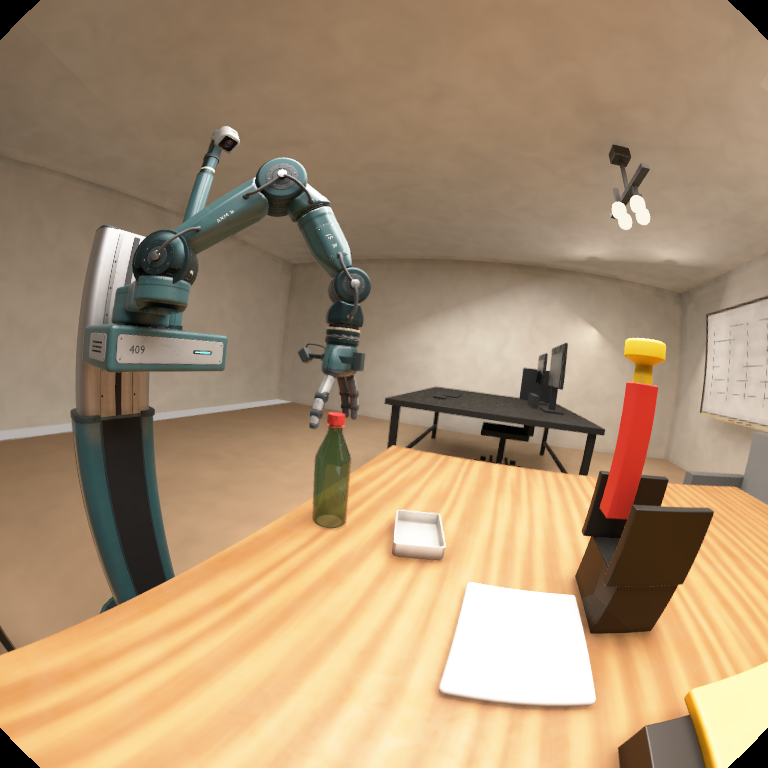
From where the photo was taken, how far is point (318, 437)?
3916mm

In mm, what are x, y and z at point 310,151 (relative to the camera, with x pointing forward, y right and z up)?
(2302, -693, 2194)

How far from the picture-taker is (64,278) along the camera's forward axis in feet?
6.84

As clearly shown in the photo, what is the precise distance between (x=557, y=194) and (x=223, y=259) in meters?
4.96

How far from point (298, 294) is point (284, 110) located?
4.68 metres

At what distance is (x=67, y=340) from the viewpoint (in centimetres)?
228.6

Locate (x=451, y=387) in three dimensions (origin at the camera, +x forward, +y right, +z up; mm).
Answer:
(5213, 1151, -60)

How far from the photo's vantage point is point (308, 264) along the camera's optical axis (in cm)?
614.7

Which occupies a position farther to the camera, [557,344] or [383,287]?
[383,287]

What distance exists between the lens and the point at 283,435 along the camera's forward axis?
377.6cm

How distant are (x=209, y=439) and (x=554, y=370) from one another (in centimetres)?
376.5

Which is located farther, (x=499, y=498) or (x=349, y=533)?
(x=499, y=498)

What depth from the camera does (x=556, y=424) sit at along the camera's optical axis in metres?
2.07

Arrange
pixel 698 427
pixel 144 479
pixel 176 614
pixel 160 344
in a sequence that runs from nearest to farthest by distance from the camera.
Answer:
pixel 176 614, pixel 160 344, pixel 144 479, pixel 698 427

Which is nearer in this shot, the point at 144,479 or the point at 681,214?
the point at 144,479

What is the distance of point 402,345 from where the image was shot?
18.020 feet

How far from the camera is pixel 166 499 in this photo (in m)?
1.67

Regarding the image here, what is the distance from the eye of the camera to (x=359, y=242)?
4795 mm

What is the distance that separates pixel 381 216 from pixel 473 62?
2.70 m

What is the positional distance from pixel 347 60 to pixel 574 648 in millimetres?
2611

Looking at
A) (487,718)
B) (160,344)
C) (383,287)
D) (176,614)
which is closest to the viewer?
(487,718)

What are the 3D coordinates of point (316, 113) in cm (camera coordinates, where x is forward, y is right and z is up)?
(175.4, -53.2, 213.4)

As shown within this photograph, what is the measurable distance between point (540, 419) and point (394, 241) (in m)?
3.67
